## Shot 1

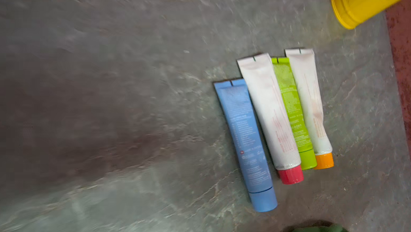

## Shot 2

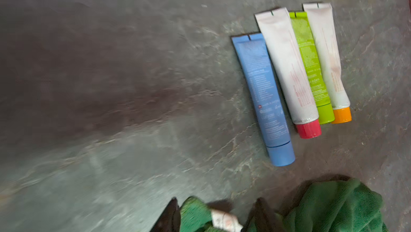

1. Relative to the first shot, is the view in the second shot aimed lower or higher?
lower
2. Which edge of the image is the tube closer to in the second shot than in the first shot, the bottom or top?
top
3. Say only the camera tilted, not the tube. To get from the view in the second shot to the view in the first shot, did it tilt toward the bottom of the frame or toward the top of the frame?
toward the top of the frame
